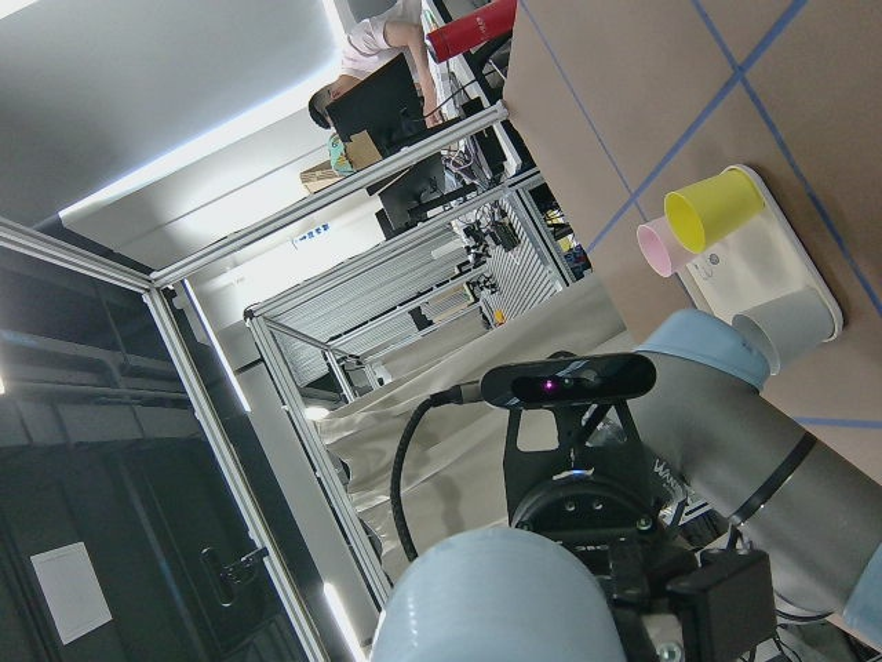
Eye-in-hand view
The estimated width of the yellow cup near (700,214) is 6.5 cm.
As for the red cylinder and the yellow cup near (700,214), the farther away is the red cylinder.
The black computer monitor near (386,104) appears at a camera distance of 222.7 cm.
